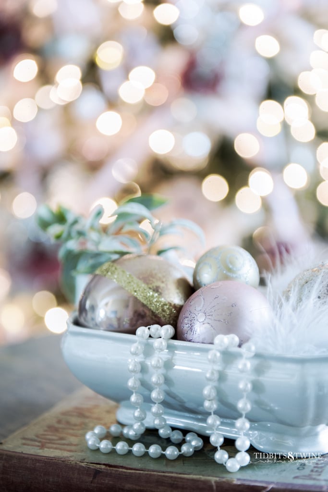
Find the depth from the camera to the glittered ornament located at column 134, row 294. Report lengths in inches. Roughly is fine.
Approximately 24 inches.
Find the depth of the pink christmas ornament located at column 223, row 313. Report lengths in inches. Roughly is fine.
Approximately 22 inches.
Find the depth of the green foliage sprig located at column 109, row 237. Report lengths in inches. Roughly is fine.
Approximately 28 inches.
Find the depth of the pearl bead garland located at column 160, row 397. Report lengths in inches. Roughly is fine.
Approximately 22 inches.
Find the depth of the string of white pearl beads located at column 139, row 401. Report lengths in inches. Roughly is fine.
Approximately 23 inches.
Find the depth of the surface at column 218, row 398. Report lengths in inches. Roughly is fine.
Approximately 22 inches.
